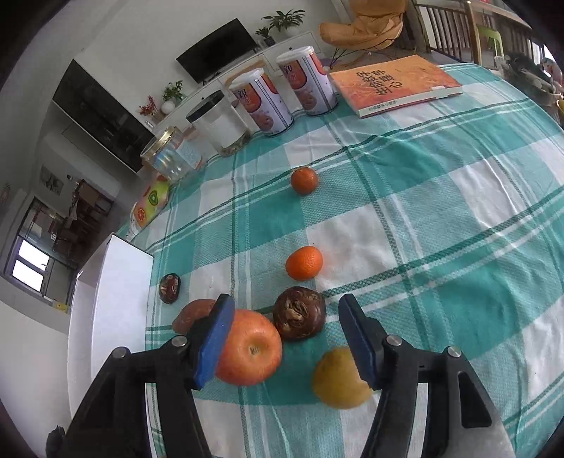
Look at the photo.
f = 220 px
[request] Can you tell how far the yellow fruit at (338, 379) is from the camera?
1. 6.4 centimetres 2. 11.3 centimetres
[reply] 2.
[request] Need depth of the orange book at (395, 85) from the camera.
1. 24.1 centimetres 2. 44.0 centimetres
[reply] 1.
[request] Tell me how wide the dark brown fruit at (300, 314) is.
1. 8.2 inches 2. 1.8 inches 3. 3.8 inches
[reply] 2.
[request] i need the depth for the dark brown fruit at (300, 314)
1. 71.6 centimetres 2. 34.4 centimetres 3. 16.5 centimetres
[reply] 3.
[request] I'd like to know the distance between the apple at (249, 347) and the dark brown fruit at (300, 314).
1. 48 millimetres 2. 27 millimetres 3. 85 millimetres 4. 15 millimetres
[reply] 1.
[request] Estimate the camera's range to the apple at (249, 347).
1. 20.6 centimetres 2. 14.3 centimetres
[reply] 2.
